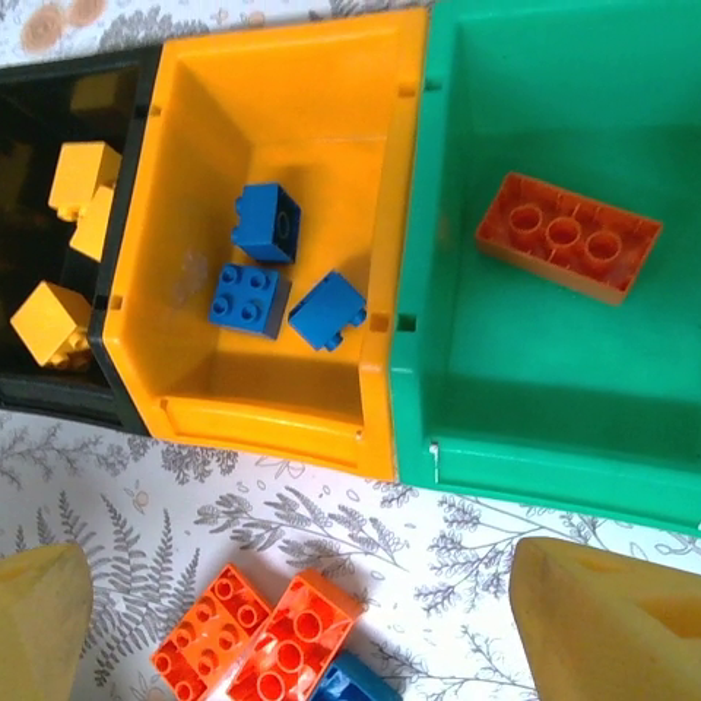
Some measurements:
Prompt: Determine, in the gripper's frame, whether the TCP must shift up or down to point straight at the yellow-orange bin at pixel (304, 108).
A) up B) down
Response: A)

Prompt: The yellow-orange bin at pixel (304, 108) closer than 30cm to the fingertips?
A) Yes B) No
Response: A)

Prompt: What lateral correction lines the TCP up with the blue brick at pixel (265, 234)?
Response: Left: 1.3cm.

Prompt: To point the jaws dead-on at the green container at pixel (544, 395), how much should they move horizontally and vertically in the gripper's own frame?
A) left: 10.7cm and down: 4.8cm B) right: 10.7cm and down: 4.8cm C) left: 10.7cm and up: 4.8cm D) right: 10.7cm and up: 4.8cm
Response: B)

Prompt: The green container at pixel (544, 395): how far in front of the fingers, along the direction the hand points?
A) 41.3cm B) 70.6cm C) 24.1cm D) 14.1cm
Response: D)

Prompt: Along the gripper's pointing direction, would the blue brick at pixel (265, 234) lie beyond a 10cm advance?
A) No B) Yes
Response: B)

